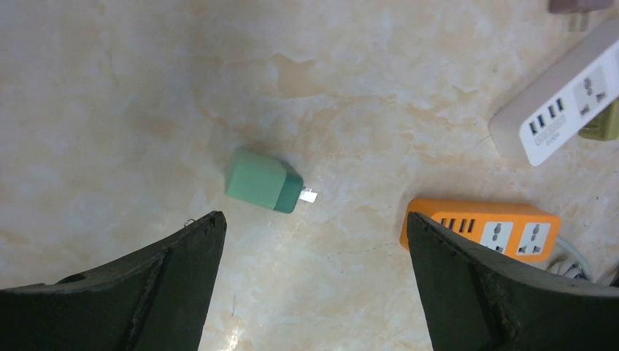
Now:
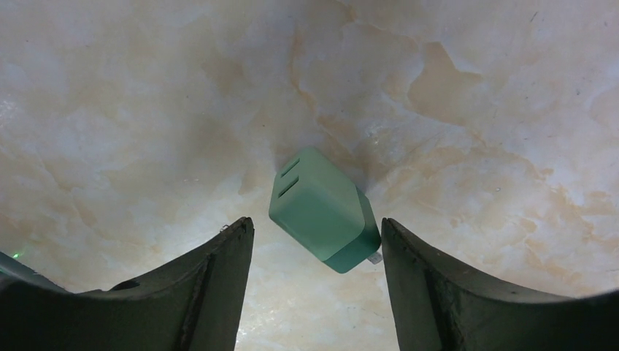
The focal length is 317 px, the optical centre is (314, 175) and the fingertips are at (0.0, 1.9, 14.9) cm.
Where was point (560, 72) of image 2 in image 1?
[357, 37]
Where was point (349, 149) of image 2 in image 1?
[261, 140]
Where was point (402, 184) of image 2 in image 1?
[309, 146]
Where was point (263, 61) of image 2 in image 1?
[181, 110]
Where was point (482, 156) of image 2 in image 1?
[347, 105]
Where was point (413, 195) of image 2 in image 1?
[321, 150]
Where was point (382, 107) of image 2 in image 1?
[267, 104]
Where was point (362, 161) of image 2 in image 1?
[274, 144]
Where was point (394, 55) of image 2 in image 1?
[256, 71]
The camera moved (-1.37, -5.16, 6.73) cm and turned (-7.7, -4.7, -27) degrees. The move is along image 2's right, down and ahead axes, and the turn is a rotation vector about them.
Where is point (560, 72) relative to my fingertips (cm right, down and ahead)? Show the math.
Same point in image 1: (357, 37)
Lens distortion: small
Without the rotation = (357, 37) rotated by (7.7, 4.7, 27) degrees = (461, 26)
Shift in x = 461 − 560 = -99 px
Pixels from centre = 461 − 314 = 147 px
Depth = (focal length × move right − pixels from centre × move ahead) ÷ shift = (317 × (-1.37) − 147 × 6.73) ÷ (-99) = (-434.29 − 989.31) ÷ (-99) = -1423.6 ÷ (-99) = 14.4 cm
Right of the camera ≈ 11.4 cm
Down from the camera ≈ -4.7 cm
From the fingertips = (right, down, depth) − fingertips = (11.4, -4.7, 14.4) − (0.0, 1.9, 14.9) = (11.4, -6.6, -0.5) cm
Would the fingertips close on that exact spot? no
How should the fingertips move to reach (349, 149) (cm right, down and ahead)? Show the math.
Same point in image 1: (261, 140)
Lens distortion: small
Without the rotation = (261, 140) rotated by (7.7, 4.7, 27) degrees = (317, 83)
Shift in y = 83 − 149 = -66 px
Pixels from centre = 83 − 175 = -92 px
Depth = (focal length × move down − pixels from centre × move ahead) ÷ shift = (317 × (-5.16) − (-92) × 6.73) ÷ (-66) = (-1635.72 − (-619.16)) ÷ (-66) = -1016.56 ÷ (-66) = 15.4 cm
Right of the camera = (x − centre x) × depth ÷ focal length = (349 − 314) × 15.4 ÷ 317 = 1.7 cm
Down from the camera = (y − centre y) × depth ÷ focal length = (149 − 175) × 15.4 ÷ 317 = -1.3 cm
From the fingertips = (right, down, depth) − fingertips = (1.7, -1.3, 15.4) − (0.0, 1.9, 14.9) = (1.7, -3.2, 0.5) cm
Would the fingertips close on that exact spot? no
